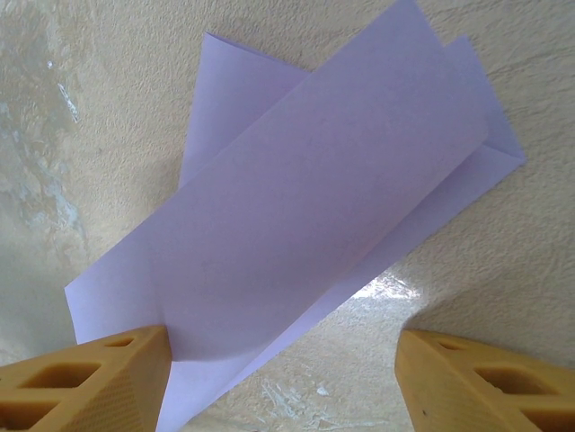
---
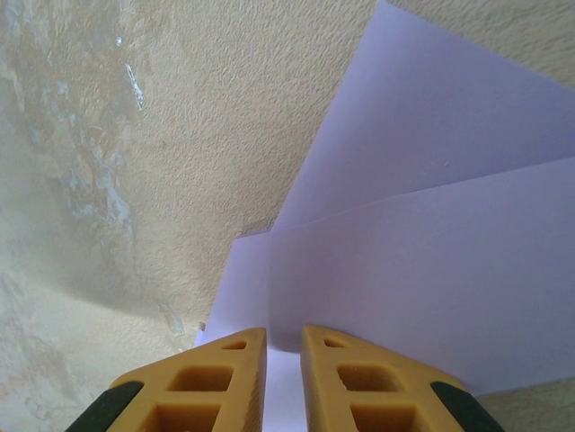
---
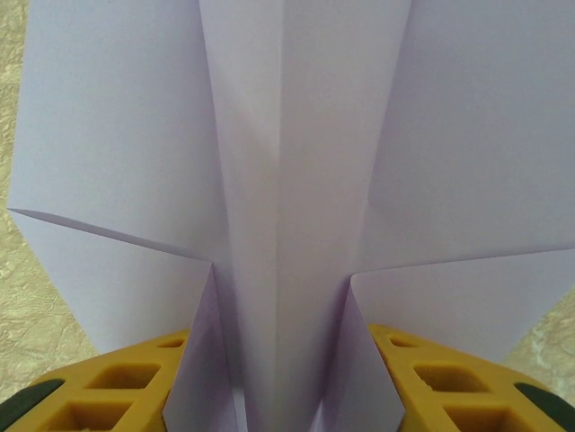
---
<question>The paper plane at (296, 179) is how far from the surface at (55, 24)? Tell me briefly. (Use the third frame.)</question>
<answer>Roughly 2.9 in in a straight line.</answer>
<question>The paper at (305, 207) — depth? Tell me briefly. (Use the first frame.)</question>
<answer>About 3.0 in.</answer>
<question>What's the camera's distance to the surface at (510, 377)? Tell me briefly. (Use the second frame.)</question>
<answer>It's about 2.5 in away.</answer>
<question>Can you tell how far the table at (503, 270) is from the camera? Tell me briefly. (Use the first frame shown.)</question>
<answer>The depth is 2.9 in.</answer>
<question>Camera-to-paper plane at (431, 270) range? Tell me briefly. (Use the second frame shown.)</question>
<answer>Maybe 2.6 in.</answer>
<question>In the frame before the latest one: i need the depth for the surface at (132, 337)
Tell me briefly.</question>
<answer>Close to 5.8 in.</answer>
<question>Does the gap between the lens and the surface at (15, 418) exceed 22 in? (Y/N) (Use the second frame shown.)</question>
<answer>N</answer>
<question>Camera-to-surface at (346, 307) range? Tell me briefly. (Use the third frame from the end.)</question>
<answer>It's 3.7 in away.</answer>
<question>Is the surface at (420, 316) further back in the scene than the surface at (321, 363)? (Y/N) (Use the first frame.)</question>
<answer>N</answer>
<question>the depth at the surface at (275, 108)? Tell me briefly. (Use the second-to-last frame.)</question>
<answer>Somewhere near 3.0 in.</answer>
